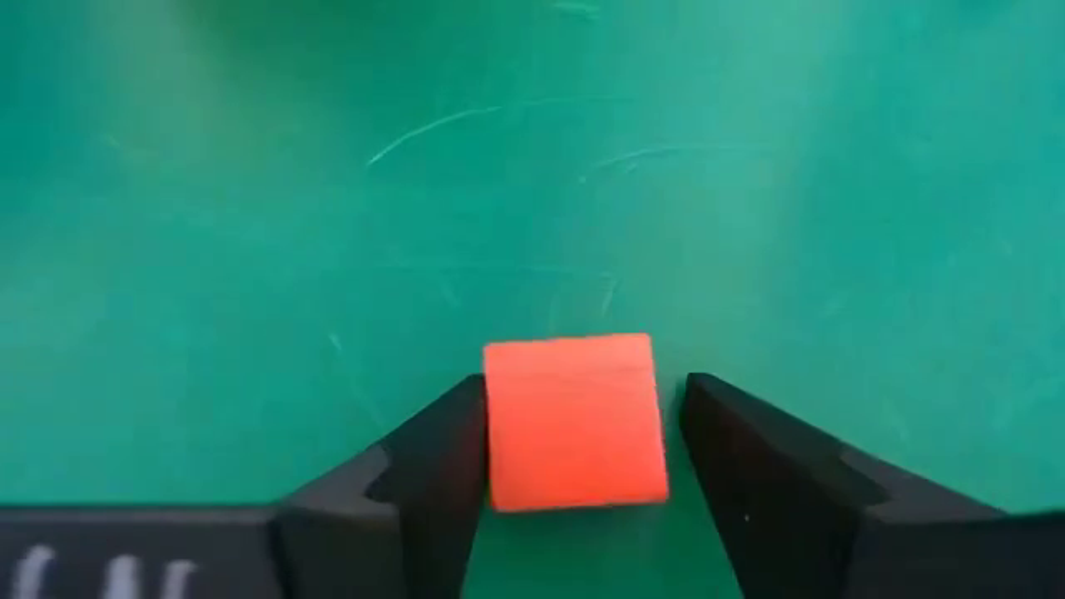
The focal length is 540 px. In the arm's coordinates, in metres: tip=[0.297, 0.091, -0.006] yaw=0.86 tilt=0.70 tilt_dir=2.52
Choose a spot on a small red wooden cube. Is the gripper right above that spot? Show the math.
Small red wooden cube: pixel (573, 421)
Going straight down, the gripper lands at: (587, 394)
Gap right in the image ≈ -0.003 m
Gap up in the image ≈ -0.008 m
Image right, in the arm's axes = (cos(yaw), sin(yaw)) = (cos(0.86), sin(0.86)) = (0.652, 0.758)
Image up, in the arm's axes = (-sin(yaw), cos(yaw)) = (-0.758, 0.652)
Move = gap right × image right + gap up × image up = -0.003 × (0.652, 0.758) + (-0.008) × (-0.758, 0.652) = (0.004, -0.007) m
New position = tip + move = (0.297, 0.091) + (0.004, -0.007) = (0.301, 0.084) m
Length of the move = √(0.004² + (-0.007)²) = 0.008 m
Lined up (within 0.02 m)? 0.008 < 0.02, so yes
